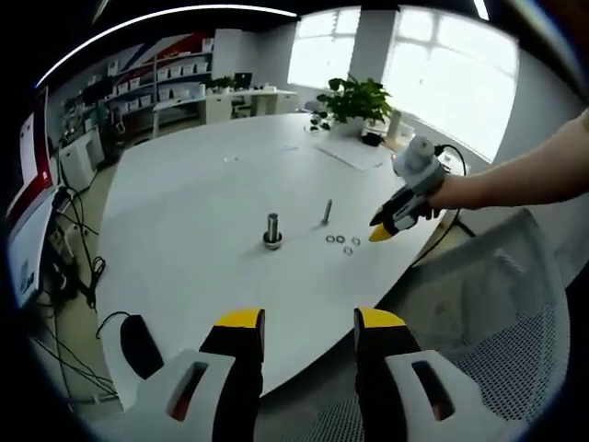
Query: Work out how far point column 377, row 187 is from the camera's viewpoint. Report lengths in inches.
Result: Its depth is about 23 inches.
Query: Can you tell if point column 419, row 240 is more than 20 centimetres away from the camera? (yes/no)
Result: Yes.
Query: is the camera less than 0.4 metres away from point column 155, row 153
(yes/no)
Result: No.
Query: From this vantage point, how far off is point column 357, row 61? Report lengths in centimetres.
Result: It's roughly 217 centimetres from the lens.
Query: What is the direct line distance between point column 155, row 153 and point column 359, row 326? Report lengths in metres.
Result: Straight line: 0.94 metres.
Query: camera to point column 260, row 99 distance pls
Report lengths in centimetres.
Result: That's 317 centimetres.
